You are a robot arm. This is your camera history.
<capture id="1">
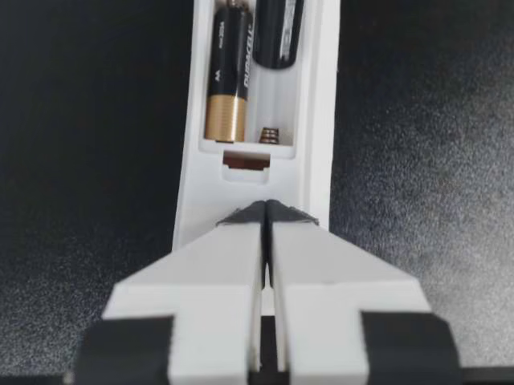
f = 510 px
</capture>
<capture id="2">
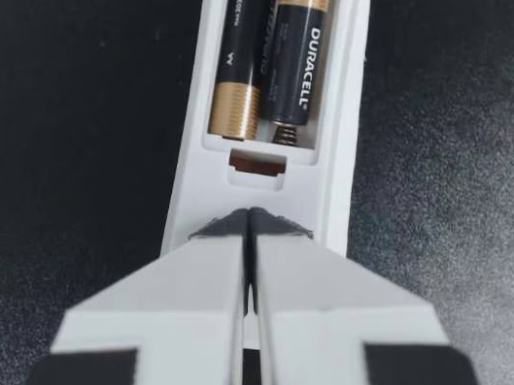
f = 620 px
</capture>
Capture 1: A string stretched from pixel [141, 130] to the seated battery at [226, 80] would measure 58 mm.
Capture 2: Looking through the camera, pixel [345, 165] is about 223 mm away.
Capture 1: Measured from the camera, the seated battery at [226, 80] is 187 mm away.
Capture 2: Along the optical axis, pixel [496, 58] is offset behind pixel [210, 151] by 41 mm.
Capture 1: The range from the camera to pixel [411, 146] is 231 mm.
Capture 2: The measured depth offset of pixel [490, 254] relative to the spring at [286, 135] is 37 mm.
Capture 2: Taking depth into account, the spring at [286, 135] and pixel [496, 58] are 95 mm apart.
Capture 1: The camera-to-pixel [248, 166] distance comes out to 196 mm.
